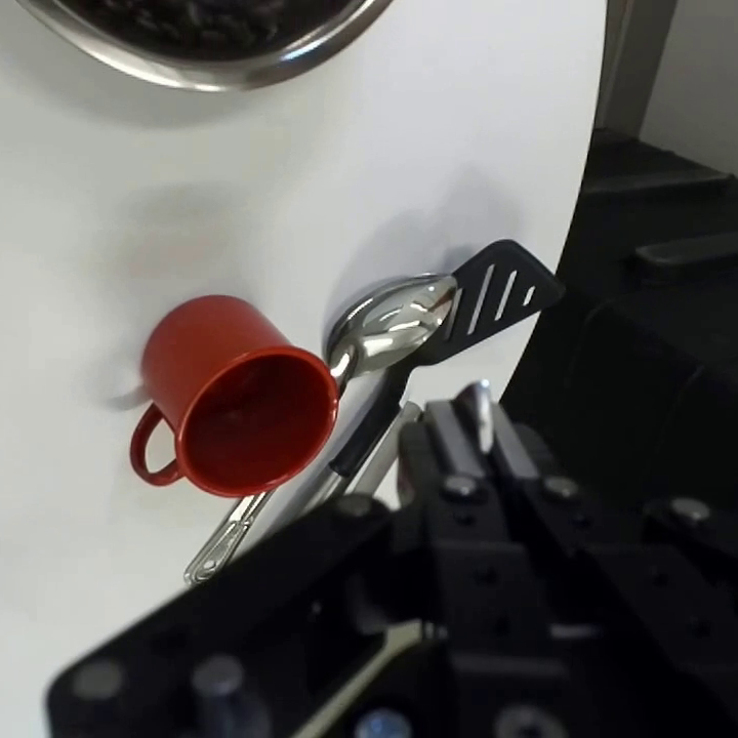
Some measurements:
Operator: Which one is less deep in the scene, the slotted spatula at (497, 296) or the silver spoon at (479, 407)?
Robot: the silver spoon
Operator: Please tell me the depth of the red cup at (254, 419) as seen from the camera. [mm] A rough figure will do.
Robot: ~413mm
Operator: Does the red cup at (254, 419) measure wider than 200mm across?
Robot: no
